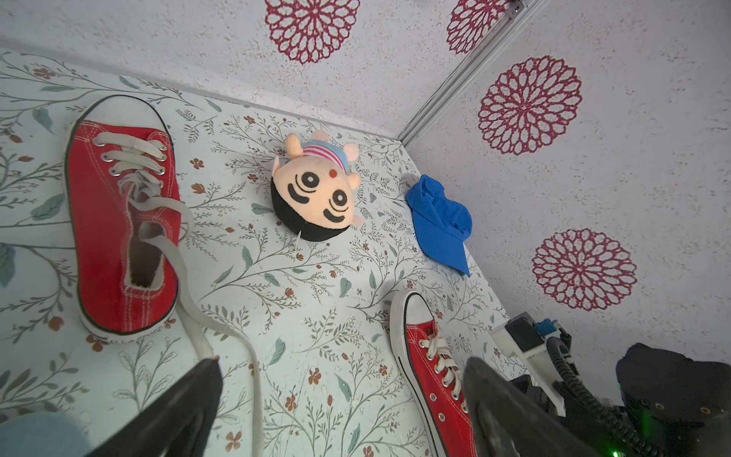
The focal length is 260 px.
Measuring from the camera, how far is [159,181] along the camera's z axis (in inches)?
10.68

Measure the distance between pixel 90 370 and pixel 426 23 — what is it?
28.47 inches

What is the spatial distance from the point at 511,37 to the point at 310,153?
2.053 feet

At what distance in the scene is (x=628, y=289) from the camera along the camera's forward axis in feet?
1.733

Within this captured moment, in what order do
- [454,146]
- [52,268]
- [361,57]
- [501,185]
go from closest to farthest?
[52,268] < [361,57] < [501,185] < [454,146]

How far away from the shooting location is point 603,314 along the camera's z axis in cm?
55.7

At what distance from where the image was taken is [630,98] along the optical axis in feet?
1.650

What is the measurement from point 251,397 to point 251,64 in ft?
1.573

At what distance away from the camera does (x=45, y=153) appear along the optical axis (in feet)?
0.811

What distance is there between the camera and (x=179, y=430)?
0.073 meters

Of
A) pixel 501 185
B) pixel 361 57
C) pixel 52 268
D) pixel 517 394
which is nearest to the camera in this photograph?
pixel 517 394

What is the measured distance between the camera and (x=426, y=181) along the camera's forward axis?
0.630 meters

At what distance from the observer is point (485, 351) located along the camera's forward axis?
19.31 inches

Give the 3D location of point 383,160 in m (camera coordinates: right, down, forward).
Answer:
(0.089, -0.155, 0.645)

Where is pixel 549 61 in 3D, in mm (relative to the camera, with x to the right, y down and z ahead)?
(467, -356, 587)

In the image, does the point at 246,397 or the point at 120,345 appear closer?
the point at 120,345

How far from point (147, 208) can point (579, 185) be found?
781 mm

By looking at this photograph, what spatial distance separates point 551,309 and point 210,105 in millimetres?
835

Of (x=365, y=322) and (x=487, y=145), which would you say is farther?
(x=487, y=145)

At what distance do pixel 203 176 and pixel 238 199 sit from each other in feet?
0.166

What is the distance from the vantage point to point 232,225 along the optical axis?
1.059ft

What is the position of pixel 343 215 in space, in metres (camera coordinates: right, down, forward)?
(-0.007, -0.014, 0.351)

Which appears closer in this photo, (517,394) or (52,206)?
(517,394)
